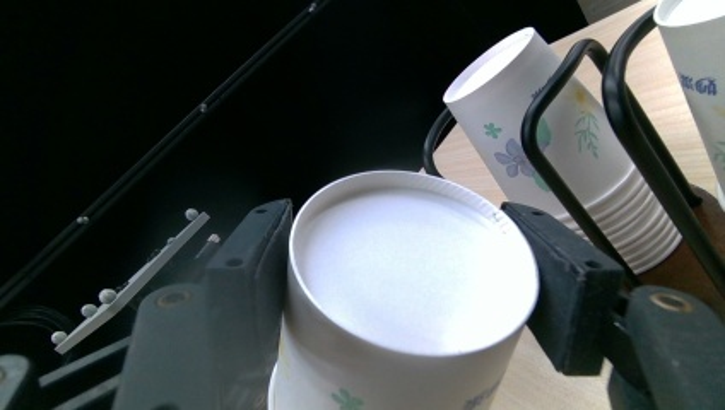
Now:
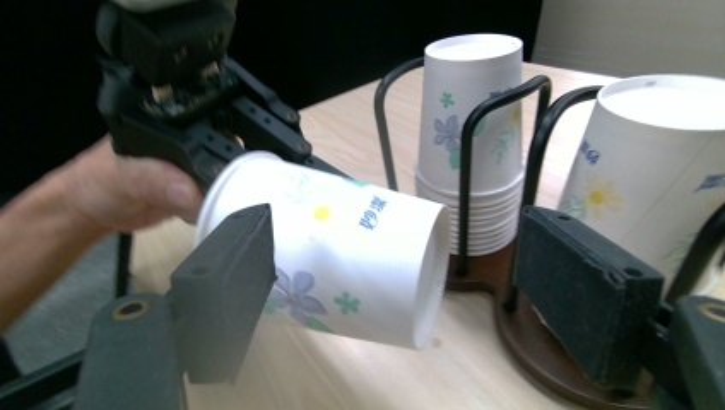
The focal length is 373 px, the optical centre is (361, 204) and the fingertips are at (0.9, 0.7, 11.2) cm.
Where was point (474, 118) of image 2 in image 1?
[528, 131]
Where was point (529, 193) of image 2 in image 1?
[653, 169]
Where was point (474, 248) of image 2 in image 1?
[636, 263]
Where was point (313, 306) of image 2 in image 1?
out of view
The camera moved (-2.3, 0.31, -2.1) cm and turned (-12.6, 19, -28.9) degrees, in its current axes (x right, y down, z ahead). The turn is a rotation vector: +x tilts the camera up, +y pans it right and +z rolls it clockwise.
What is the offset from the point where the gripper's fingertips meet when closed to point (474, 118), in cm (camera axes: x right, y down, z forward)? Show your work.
In image 1: (528, 131)
Lens distortion: small
With the camera's turn undone = (528, 131) rotated by (12.6, -19, 28.9) degrees = (436, 113)
Disparity in x = 436 - 474 = -38 px
Pixels from centre = 436 - 361 = 75 px
Depth = (focal length * move right - pixels from centre * move ahead) / disparity = (373 * (-2.3) - 75 * (-2.1)) / (-38) = (-857.9 - (-157.5)) / (-38) = -700.4 / (-38) = 18.4 cm
Right of the camera = (x - centre x) * depth / focal length = (474 - 361) * 18.4 / 373 = 5.6 cm
Down from the camera = (y - centre y) * depth / focal length = (118 - 204) * 18.4 / 373 = -4.2 cm
Offset = (right, down, depth) - fingertips = (5.6, -4.2, 18.4) - (0.9, 0.7, 11.2) = (4.7, -4.9, 7.2) cm
Between the fingers? no
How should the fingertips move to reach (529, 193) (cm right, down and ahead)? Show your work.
In image 1: (653, 169)
Lens distortion: small
With the camera's turn undone = (653, 169) rotated by (12.6, -19, 28.9) degrees = (497, 196)
Disparity in x = 497 - 529 = -32 px
Pixels from centre = 497 - 361 = 136 px
Depth = (focal length * move right - pixels from centre * move ahead) / disparity = (373 * (-2.3) - 136 * (-2.1)) / (-32) = (-857.9 - (-285.6)) / (-32) = -572.3 / (-32) = 17.9 cm
Right of the camera = (x - centre x) * depth / focal length = (529 - 361) * 17.9 / 373 = 8.1 cm
Down from the camera = (y - centre y) * depth / focal length = (193 - 204) * 17.9 / 373 = -0.5 cm
Offset = (right, down, depth) - fingertips = (8.1, -0.5, 17.9) - (0.9, 0.7, 11.2) = (7.2, -1.2, 6.7) cm
Between the fingers? no
